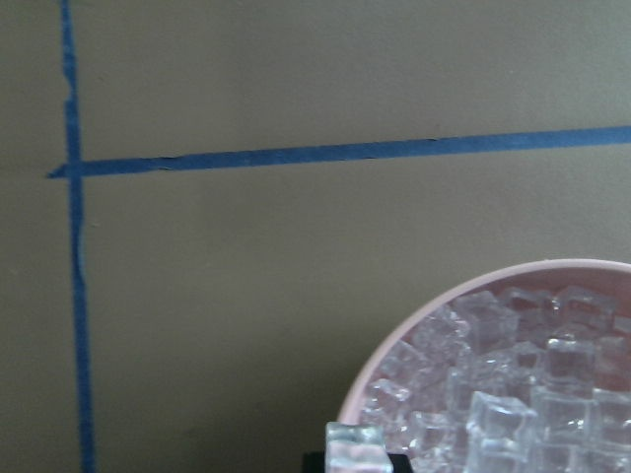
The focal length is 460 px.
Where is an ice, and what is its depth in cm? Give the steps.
Position in the image: (356, 448)
Endpoints: (326, 447), (384, 447)
Span in the image = 384 - 326 = 58 px
Actual span ≈ 1.8 cm
Distance = focal length · actual span / span in the image = 460 · 1.8 / 58 = 14.3 cm
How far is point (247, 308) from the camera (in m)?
0.289
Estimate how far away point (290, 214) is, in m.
0.287
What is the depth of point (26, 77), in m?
0.304
